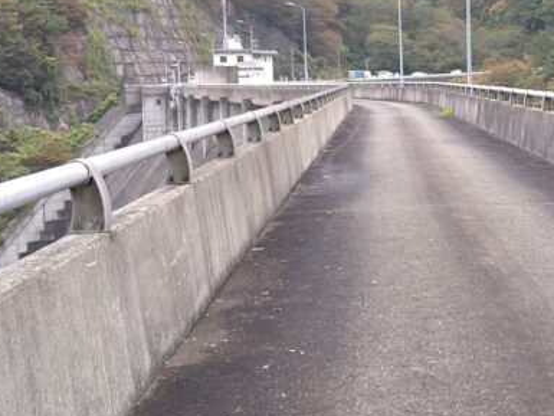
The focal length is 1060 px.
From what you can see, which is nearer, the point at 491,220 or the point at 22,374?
the point at 22,374

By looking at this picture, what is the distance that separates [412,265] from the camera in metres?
9.36

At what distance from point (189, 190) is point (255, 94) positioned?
63.8 m

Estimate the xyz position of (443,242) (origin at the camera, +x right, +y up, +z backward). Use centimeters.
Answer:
(168, -35, -1054)

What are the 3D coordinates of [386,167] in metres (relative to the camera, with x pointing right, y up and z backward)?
(2.04, 0.75, -19.56)

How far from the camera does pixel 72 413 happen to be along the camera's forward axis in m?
4.60

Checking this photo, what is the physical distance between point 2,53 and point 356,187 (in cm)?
6601

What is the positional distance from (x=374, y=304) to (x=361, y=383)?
2.03 m

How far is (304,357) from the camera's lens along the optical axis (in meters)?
6.46

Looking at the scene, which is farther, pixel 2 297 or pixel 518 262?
pixel 518 262

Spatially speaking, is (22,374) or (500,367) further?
(500,367)

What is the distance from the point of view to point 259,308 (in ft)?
25.8

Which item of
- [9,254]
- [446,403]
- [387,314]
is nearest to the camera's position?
[446,403]

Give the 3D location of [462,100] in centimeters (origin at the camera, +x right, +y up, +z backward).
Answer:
(793, 461, -4452)

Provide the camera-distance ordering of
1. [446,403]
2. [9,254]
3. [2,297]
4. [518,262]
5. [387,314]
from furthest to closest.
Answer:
[9,254]
[518,262]
[387,314]
[446,403]
[2,297]

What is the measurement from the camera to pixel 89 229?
560 centimetres

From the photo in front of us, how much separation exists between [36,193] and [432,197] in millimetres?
10181

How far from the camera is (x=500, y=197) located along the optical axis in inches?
558

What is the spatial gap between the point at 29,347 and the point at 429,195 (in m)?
11.0

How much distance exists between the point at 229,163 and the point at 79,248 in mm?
5148

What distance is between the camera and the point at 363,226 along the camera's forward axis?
11.9m

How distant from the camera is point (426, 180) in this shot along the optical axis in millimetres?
16809

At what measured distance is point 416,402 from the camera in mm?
5481
